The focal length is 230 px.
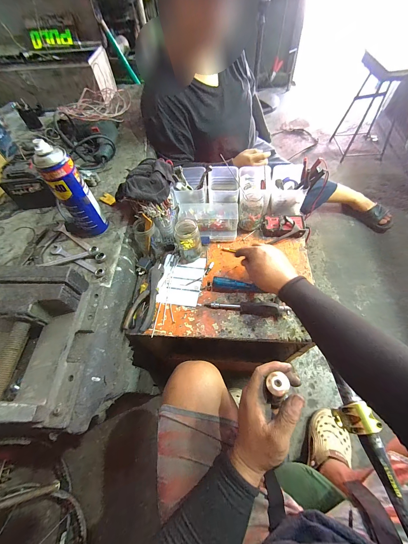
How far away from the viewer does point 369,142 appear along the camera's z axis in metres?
1.622

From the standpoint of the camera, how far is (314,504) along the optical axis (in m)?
0.475

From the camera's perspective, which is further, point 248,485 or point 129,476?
point 129,476

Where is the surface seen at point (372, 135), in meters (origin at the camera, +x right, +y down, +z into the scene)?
(1.193, -0.967, 1.633)

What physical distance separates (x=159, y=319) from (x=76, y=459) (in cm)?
67.3

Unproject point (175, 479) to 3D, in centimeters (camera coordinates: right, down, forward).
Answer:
(-4.4, 32.3, 35.8)

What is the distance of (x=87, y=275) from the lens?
1.730ft

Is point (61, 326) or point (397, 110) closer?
point (61, 326)

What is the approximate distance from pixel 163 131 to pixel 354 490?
993 mm

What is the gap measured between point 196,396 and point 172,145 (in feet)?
2.404

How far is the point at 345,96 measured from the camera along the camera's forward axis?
5.896 feet

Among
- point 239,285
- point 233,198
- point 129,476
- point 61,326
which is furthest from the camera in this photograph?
point 129,476

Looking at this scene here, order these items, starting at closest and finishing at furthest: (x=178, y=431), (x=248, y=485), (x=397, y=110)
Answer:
(x=248, y=485)
(x=178, y=431)
(x=397, y=110)

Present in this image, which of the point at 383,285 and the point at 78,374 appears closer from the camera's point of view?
the point at 78,374

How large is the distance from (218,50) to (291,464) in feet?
3.685

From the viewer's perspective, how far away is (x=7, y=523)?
26.83 inches

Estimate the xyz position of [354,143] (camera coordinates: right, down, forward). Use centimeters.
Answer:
(105.3, -89.5, 160.5)

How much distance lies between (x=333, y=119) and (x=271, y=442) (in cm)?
210.7

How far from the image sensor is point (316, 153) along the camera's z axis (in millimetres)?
1554

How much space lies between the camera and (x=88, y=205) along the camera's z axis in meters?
0.514

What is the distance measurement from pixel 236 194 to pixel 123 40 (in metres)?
1.056

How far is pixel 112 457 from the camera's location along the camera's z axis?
2.581 feet

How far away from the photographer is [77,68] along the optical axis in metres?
0.802
